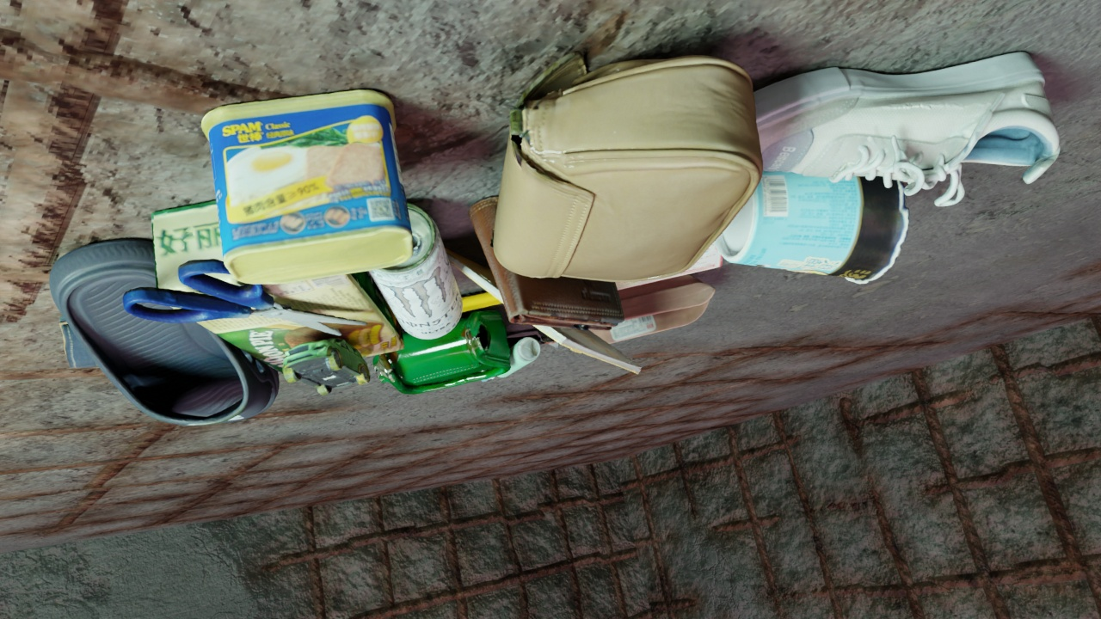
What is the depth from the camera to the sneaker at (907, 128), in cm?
53.7
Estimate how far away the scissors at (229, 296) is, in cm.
50.6
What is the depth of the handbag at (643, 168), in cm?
48.8
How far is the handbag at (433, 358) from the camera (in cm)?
83.7
